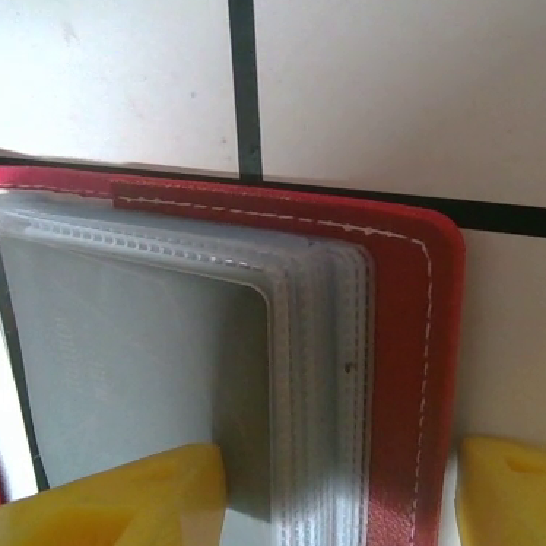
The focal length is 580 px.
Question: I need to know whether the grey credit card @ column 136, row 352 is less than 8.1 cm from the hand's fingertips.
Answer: Yep

